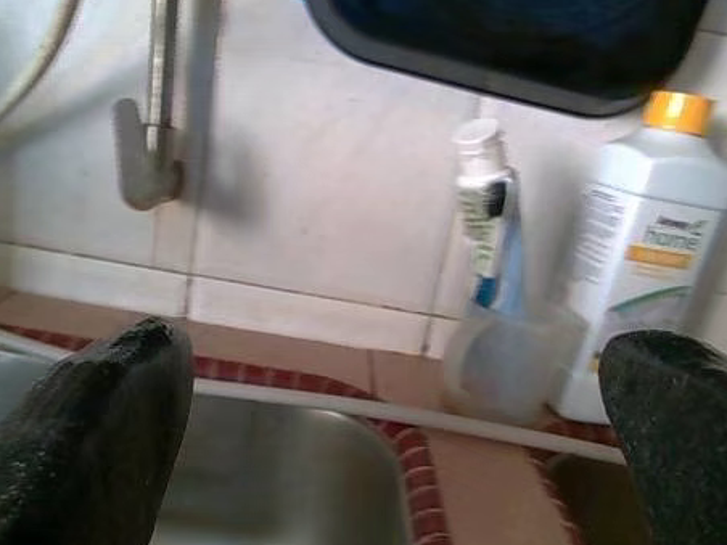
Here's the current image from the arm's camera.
Distance from camera: which is greater, pixel <169, 2> or pixel <383, 251>?

pixel <383, 251>

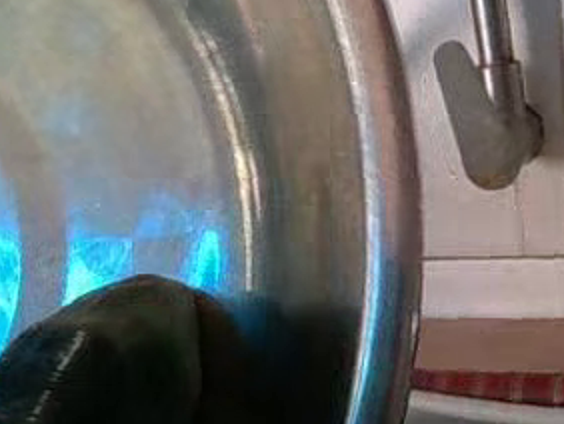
Distance from camera: which is greater, pixel <303, 311> or pixel <525, 409>?

pixel <525, 409>

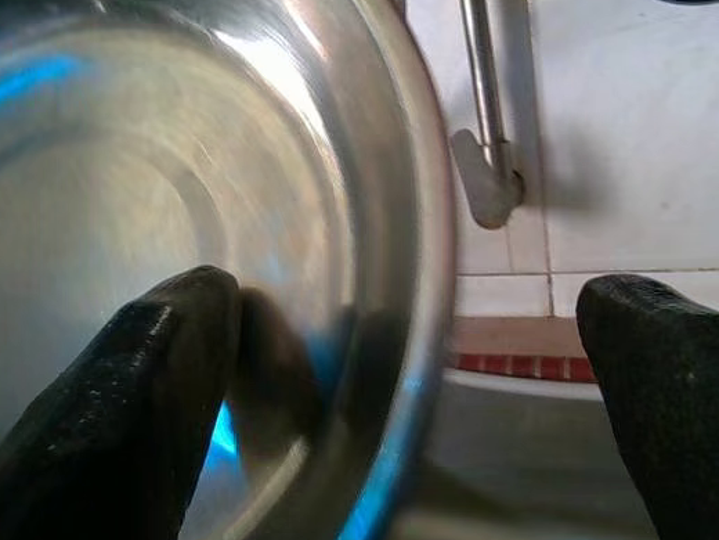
Distance from camera: which is greater, pixel <166, 118> or pixel <611, 190>?

pixel <611, 190>

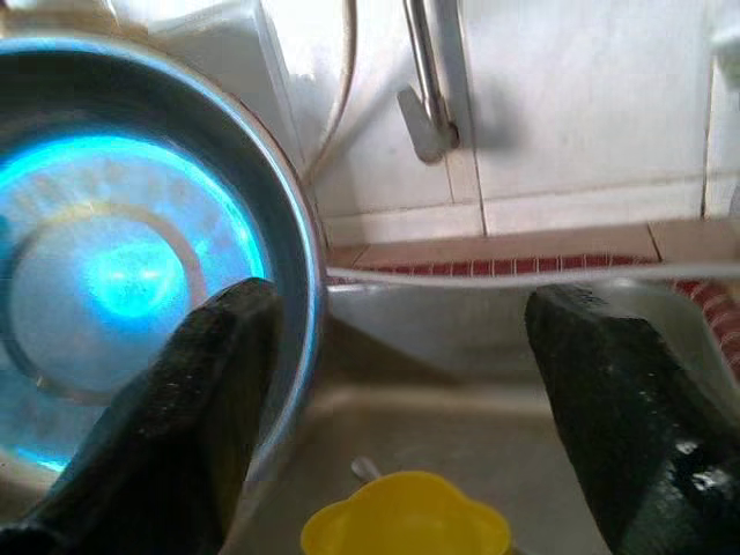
Distance from camera: which is greater, pixel <651, 132> or pixel <325, 194>?

pixel <325, 194>

